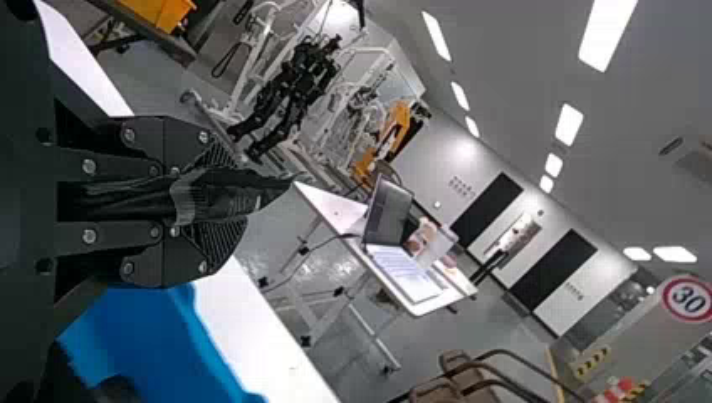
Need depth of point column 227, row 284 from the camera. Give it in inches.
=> 17.1 inches
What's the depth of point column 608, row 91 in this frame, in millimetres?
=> 3512 millimetres
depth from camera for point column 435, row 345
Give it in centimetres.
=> 306.6 centimetres
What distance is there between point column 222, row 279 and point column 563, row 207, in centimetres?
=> 878.8 centimetres
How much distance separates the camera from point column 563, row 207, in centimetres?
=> 793.6 centimetres
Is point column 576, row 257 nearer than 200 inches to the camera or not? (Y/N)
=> N
